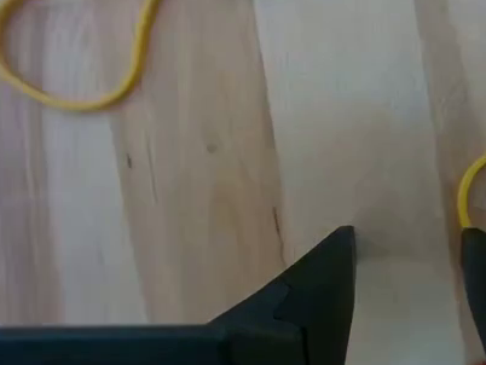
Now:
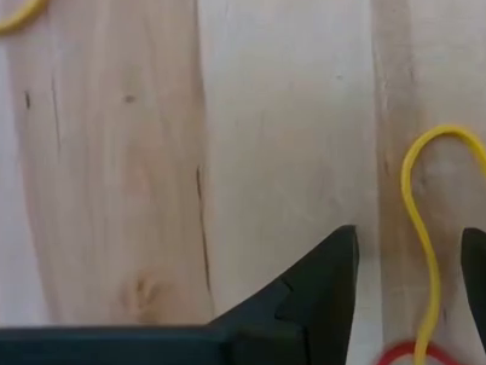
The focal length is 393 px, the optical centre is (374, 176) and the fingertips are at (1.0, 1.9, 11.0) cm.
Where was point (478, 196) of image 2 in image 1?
out of view
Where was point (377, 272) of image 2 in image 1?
[452, 294]
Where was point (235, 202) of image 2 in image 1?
[310, 233]
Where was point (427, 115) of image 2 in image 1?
out of view
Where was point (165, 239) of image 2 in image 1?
[250, 271]
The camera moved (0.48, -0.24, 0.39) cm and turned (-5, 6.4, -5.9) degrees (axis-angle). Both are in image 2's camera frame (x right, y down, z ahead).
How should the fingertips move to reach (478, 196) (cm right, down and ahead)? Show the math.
Same point in image 1: out of view, so can't triangulate
Depth by eye ≈ 9.9 cm
Right of the camera = (x − centre x) × depth ÷ focal length = (478 − 374) × 9.9 ÷ 393 = 2.6 cm
Down from the camera = (y − centre y) × depth ÷ focal length = (196 − 176) × 9.9 ÷ 393 = 0.5 cm
Offset = (right, down, depth) − fingertips = (2.6, 0.5, 9.9) − (1.0, 1.9, 11.0) = (1.6, -1.4, -1.1) cm
Between the fingers? maybe
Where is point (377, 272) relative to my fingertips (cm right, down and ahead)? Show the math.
Same point in image 1: (452, 294)
Lens distortion: small
Without the rotation = (452, 294) rotated by (5, -6.4, 5.9) degrees = (396, 261)
Shift in x = 396 − 377 = 19 px
Pixels from centre = 396 − 374 = 22 px
Depth = (focal length × move right − pixels from centre × move ahead) ÷ shift = (393 × 0.48 − 22 × 0.39) ÷ 19 = (188.64 − 8.58) ÷ 19 = 180.06 ÷ 19 = 9.5 cm
Right of the camera = (x − centre x) × depth ÷ focal length = (377 − 374) × 9.5 ÷ 393 = 0.1 cm
Down from the camera = (y − centre y) × depth ÷ focal length = (272 − 176) × 9.5 ÷ 393 = 2.3 cm
Offset = (right, down, depth) − fingertips = (0.1, 2.3, 9.5) − (1.0, 1.9, 11.0) = (-0.9, 0.4, -1.5) cm
Between the fingers? yes
